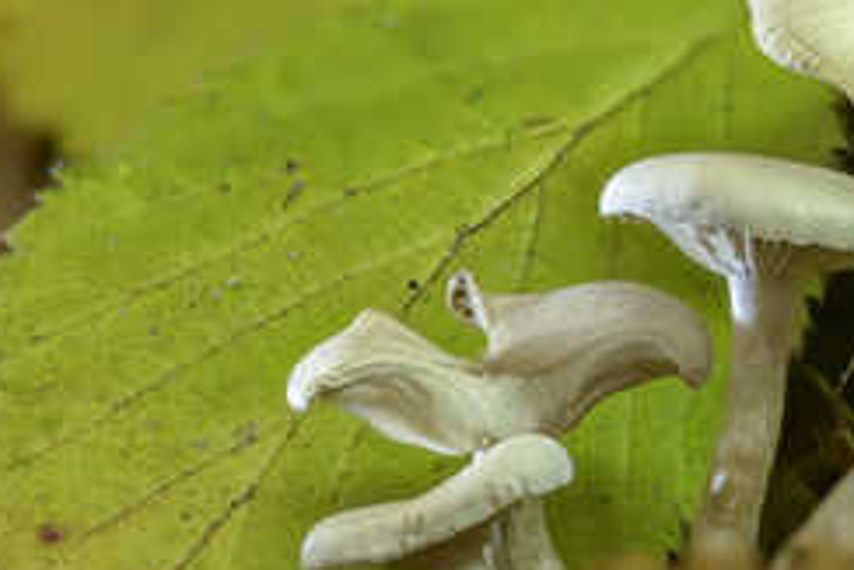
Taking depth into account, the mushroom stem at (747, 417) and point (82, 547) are 5 cm apart.
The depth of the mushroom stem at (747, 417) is 15 cm.
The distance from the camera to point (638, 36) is 17 cm.
